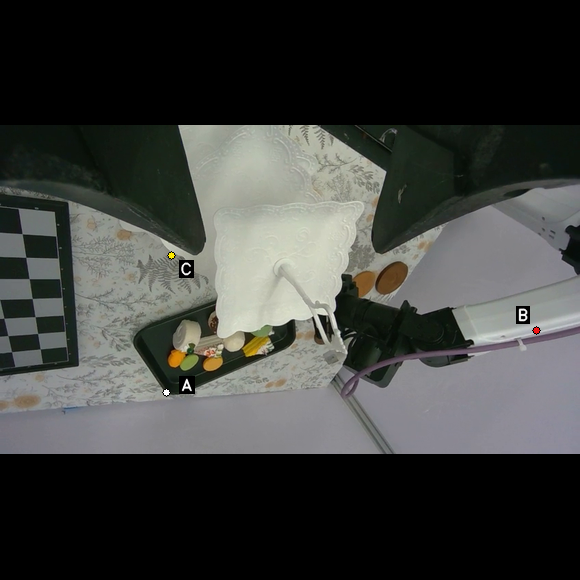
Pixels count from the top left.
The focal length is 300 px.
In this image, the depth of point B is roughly 14.7 inches.
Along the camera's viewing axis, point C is 20.5 inches out.
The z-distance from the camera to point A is 27.1 inches.
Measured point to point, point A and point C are 14.0 inches apart.
